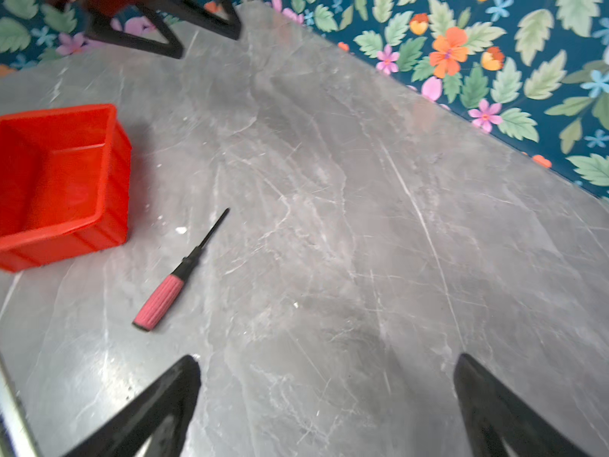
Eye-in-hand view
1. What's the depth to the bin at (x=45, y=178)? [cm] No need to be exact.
About 38 centimeters
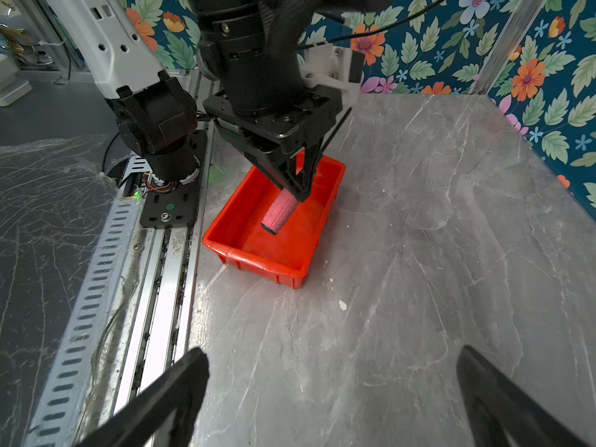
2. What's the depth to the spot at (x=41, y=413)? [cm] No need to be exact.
About 27 centimeters
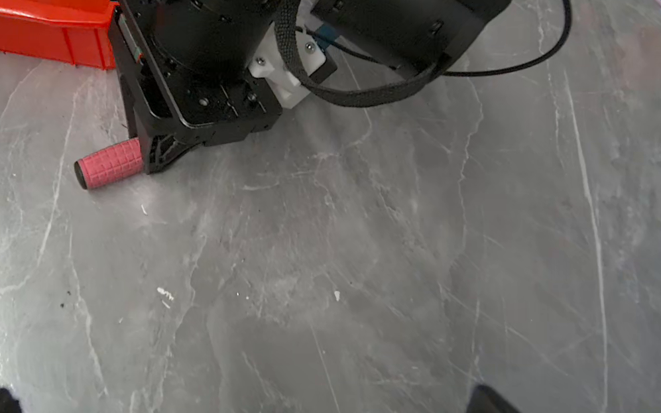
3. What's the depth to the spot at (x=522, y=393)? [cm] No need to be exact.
About 36 centimeters
